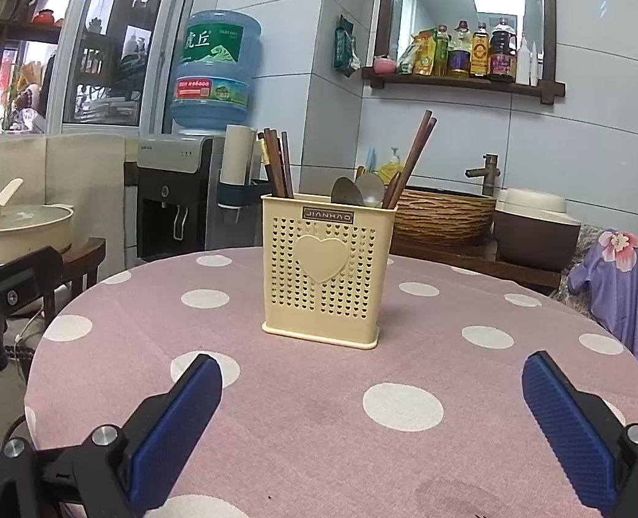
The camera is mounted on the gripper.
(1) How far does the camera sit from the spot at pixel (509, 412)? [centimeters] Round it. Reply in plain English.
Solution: Roughly 28 centimetres.
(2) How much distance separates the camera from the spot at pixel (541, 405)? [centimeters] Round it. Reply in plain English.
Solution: Around 9 centimetres.
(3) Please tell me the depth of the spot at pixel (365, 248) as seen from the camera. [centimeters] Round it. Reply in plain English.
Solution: I'd estimate 38 centimetres.
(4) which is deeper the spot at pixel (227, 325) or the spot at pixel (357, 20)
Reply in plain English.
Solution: The spot at pixel (357, 20) is deeper.
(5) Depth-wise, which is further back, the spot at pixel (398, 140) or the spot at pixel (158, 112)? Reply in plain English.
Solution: The spot at pixel (398, 140) sits farther back.
